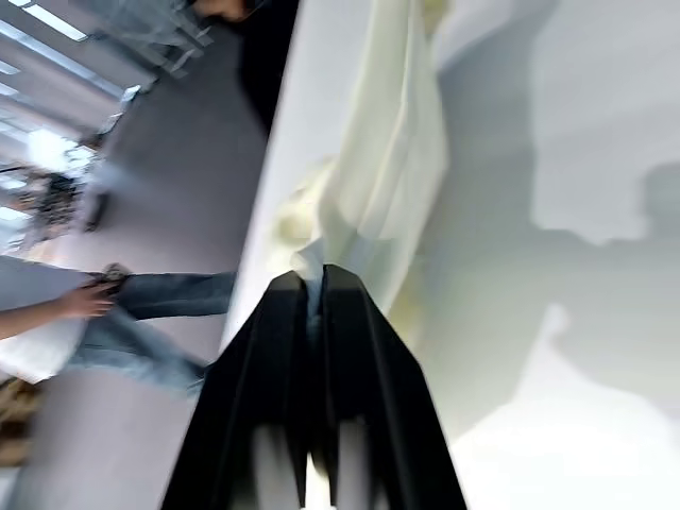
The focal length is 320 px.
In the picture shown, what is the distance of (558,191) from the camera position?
228 mm

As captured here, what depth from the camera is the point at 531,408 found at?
0.649 feet

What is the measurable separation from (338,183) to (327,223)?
0.058ft

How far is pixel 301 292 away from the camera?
0.249ft

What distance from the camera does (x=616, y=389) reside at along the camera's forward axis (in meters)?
0.17

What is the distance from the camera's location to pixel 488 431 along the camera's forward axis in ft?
0.69

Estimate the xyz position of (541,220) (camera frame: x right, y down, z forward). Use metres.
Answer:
(0.142, -0.036, 0.230)

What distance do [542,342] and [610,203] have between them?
0.321 feet

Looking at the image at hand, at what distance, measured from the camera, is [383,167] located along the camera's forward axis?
12.2 cm

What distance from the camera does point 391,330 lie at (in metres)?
0.07

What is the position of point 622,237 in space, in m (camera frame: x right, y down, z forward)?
(0.169, -0.020, 0.194)

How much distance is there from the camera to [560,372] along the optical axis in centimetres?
19.4

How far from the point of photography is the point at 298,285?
7.8 cm

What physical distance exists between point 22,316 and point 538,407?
1.33 metres

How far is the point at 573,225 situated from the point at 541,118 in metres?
0.10

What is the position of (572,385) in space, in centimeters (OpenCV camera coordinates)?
(13.4, 6.7, 18.8)
